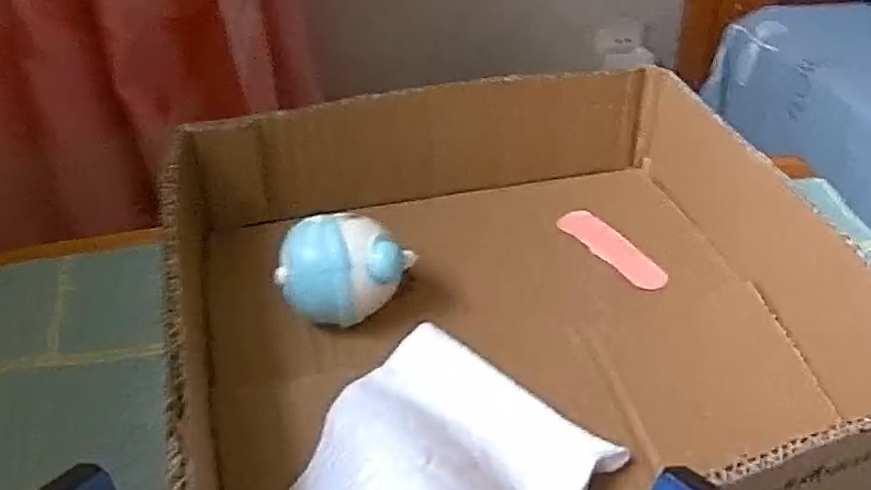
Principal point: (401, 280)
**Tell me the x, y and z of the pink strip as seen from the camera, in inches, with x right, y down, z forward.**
(3.8, -1.1, 15.6)

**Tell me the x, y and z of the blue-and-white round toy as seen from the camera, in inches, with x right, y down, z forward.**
(-0.7, -0.2, 12.5)

